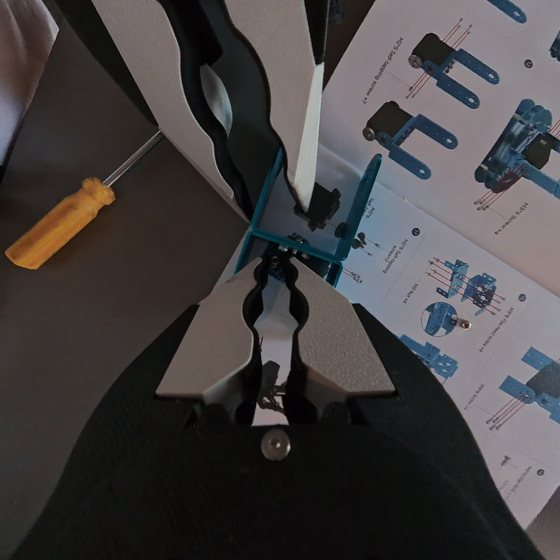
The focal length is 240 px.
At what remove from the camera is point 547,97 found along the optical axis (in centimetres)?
14.0

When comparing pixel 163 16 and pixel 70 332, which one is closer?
pixel 163 16

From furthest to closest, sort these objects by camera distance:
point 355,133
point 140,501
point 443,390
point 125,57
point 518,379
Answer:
point 518,379, point 355,133, point 125,57, point 443,390, point 140,501

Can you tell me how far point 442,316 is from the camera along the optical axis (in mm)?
161

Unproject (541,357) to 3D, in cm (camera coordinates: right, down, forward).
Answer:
(18.0, 5.3, 16.4)

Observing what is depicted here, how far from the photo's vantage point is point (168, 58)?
8.8cm

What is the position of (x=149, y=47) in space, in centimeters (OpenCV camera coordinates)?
(-4.8, -8.6, 8.7)

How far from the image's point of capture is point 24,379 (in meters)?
0.159

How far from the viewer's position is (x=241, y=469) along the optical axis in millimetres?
47

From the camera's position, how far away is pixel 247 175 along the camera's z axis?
0.151 metres

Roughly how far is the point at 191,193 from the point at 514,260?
0.214m

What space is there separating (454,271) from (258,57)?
0.161 metres

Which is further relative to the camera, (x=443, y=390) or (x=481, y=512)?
(x=443, y=390)

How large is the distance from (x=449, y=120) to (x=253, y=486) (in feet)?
0.635

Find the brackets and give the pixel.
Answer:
(367, 186)

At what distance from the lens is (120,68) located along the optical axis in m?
0.093

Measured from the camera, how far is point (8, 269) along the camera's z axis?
0.500ft

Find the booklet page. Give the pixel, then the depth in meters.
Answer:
(440, 241), 0.156 meters

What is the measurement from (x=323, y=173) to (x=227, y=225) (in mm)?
69

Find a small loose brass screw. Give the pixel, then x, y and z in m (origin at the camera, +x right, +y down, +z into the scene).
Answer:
(465,325), at (0.126, 0.031, 0.161)
